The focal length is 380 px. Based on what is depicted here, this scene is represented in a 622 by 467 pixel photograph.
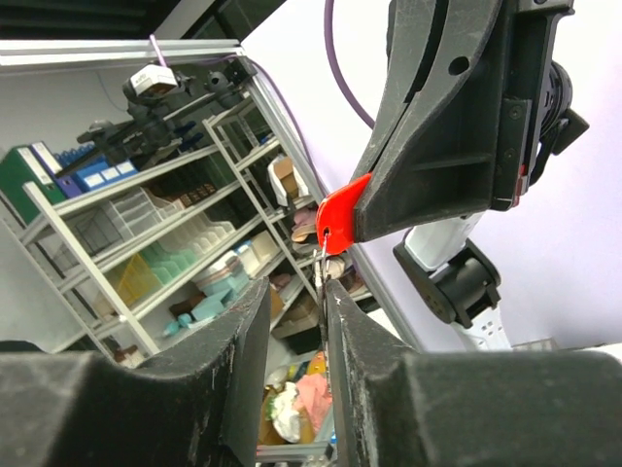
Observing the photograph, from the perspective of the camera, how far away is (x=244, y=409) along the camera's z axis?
0.288ft

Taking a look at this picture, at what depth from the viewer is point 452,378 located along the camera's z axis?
3.2 cm

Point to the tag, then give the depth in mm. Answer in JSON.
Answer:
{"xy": [341, 219], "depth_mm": 135}

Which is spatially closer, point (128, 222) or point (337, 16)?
point (337, 16)

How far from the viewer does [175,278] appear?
7.087ft

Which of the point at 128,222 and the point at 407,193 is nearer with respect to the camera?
the point at 407,193

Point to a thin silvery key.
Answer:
[320, 280]

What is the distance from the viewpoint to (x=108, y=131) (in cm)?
64.9

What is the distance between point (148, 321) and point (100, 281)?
0.635m

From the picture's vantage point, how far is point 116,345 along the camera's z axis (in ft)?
7.146

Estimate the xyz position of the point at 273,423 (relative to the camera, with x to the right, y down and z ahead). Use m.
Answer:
(-0.219, 1.025, 2.072)

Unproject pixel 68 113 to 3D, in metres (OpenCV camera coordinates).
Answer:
(-1.677, -0.836, 2.580)

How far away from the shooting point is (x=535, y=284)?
0.811m

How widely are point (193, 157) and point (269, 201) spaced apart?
61.7 centimetres

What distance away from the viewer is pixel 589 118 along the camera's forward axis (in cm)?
64.3

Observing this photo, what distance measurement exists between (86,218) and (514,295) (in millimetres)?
2015

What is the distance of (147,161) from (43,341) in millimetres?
1225

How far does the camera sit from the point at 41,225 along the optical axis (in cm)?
185.4

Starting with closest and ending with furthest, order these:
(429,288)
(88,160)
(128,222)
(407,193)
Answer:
(407,193) < (429,288) < (88,160) < (128,222)
